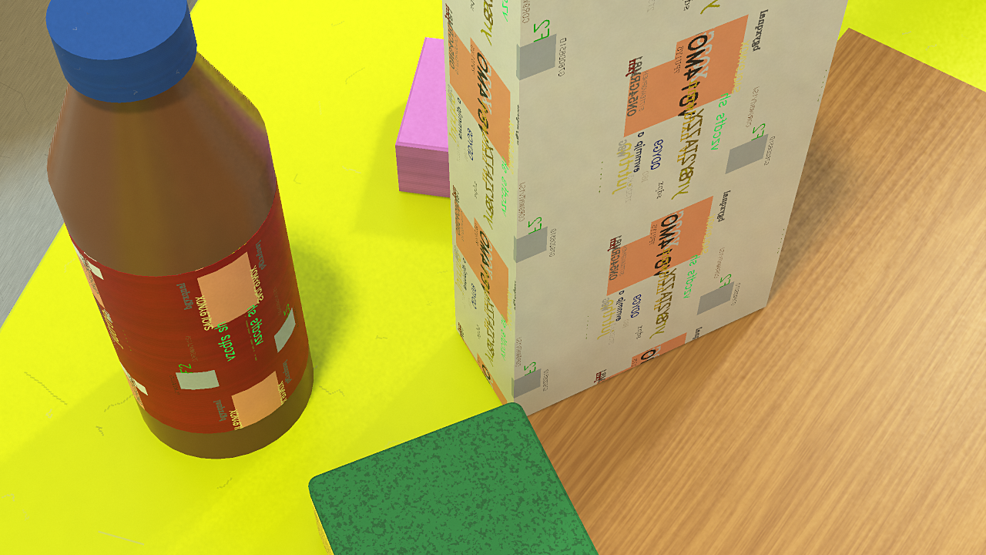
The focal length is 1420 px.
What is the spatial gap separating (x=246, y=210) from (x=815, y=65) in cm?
14.4

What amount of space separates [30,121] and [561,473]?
129.2 centimetres

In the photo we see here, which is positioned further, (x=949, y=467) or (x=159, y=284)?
(x=949, y=467)

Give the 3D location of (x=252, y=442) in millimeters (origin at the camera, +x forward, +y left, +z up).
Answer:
(409, 69, -47)

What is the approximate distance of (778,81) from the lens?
35.0cm

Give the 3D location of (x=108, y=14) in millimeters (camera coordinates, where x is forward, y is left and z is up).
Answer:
(304, 82, 56)

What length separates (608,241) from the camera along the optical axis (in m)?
0.37

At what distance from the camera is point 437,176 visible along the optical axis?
18.11 inches

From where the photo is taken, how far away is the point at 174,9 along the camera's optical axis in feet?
1.00

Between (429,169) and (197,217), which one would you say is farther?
(429,169)

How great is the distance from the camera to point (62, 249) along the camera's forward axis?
45.7 cm

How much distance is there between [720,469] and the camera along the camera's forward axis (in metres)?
0.41

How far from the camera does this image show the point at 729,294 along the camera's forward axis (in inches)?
16.66

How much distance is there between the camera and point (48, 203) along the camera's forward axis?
1496mm

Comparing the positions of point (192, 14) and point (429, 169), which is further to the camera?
point (192, 14)

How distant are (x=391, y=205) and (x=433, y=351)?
59 mm

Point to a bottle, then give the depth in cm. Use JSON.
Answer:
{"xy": [178, 227], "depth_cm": 32.7}

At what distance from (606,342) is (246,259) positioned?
0.11 m
